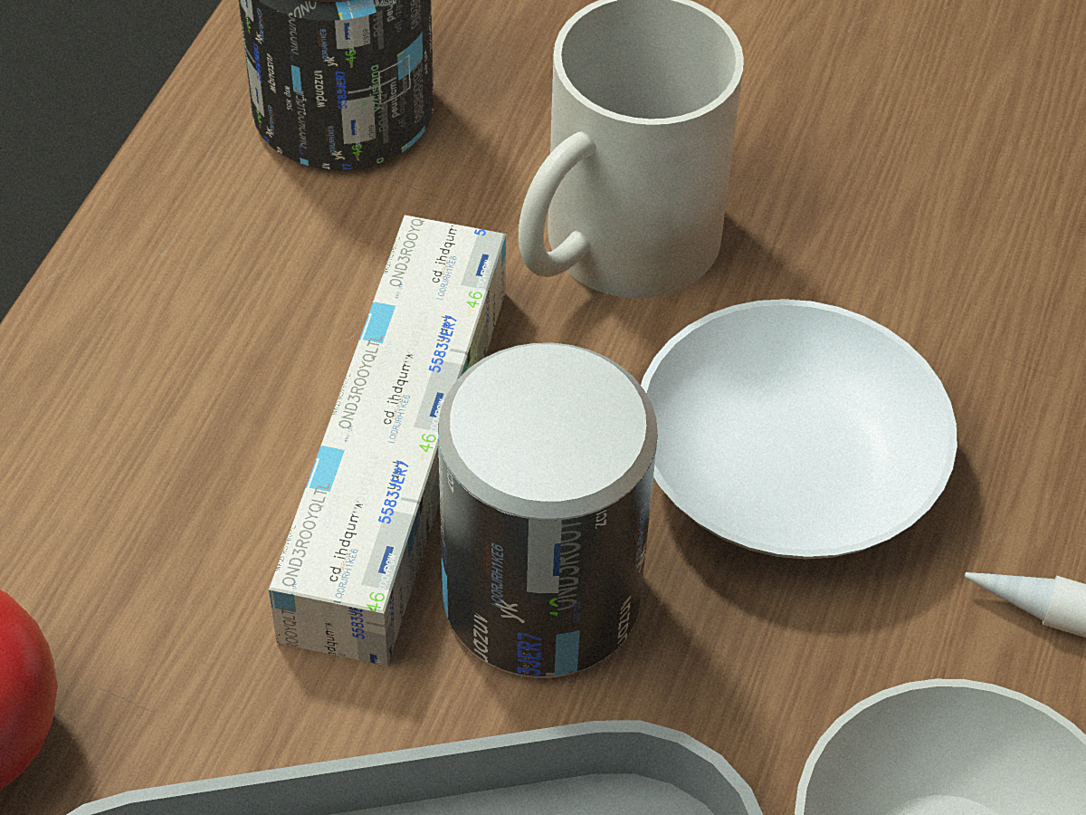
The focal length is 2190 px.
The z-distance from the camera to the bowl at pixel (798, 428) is 86.7 cm.
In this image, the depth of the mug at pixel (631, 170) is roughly 85.2 cm.
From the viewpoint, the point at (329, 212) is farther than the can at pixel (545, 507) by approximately 22.3 cm.
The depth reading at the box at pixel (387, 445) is 81.6 cm.
